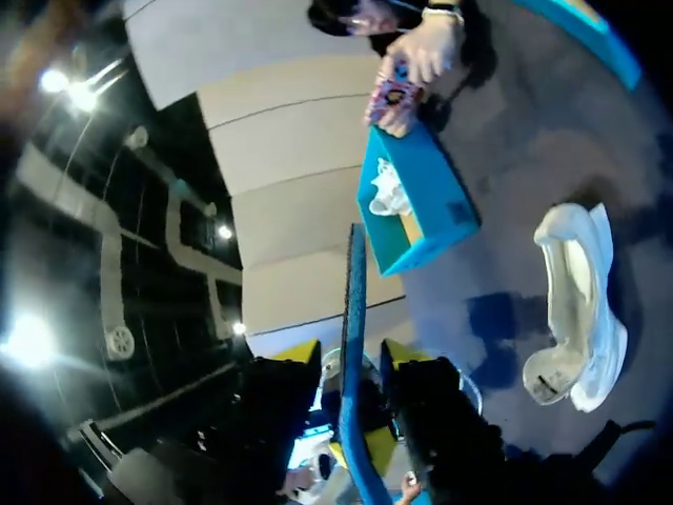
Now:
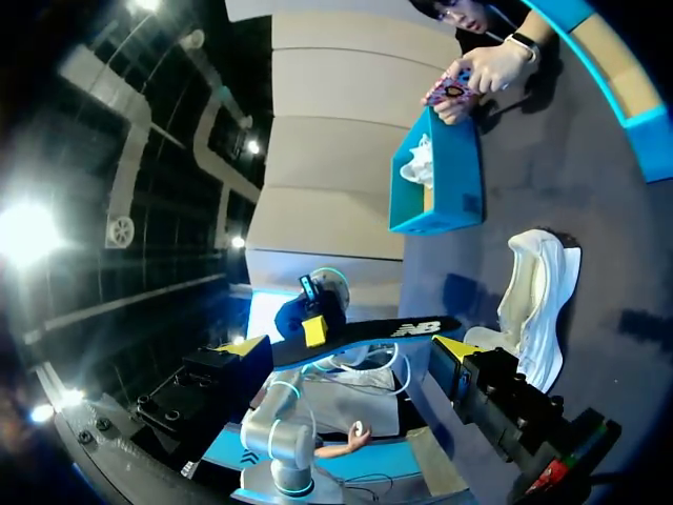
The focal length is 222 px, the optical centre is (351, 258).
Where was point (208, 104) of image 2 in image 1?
[169, 201]
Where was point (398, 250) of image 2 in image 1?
[396, 288]
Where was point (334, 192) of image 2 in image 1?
[314, 252]
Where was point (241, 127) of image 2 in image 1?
[207, 216]
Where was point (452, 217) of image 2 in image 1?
[446, 235]
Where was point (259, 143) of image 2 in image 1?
[229, 227]
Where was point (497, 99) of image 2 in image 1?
[438, 90]
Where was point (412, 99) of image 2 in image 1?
[356, 134]
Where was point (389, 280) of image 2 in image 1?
[399, 319]
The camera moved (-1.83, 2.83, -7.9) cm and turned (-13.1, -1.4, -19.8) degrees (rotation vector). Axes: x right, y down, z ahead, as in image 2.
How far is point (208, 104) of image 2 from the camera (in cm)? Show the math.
In image 1: (169, 201)
Lens distortion: too large to triangulate
Estimated depth ≈ 312.0 cm
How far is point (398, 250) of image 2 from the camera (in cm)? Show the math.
In image 1: (396, 288)
Lens distortion: small
With the camera's turn undone = (396, 288) rotated by (13.1, 1.4, 19.8) degrees = (397, 252)
Disparity in y = 252 - 250 = 2 px, too small to triangulate
Estimated depth ≈ 199.9 cm
